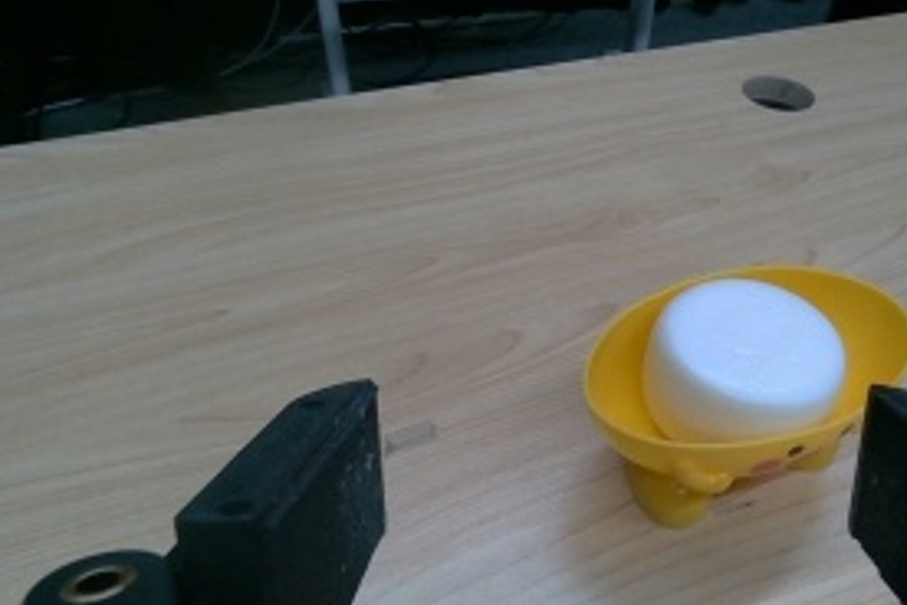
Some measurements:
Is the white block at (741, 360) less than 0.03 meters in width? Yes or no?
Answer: no
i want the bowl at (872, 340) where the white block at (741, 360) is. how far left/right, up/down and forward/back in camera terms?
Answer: 0.058 meters left, 0.009 meters down, 0.036 meters back
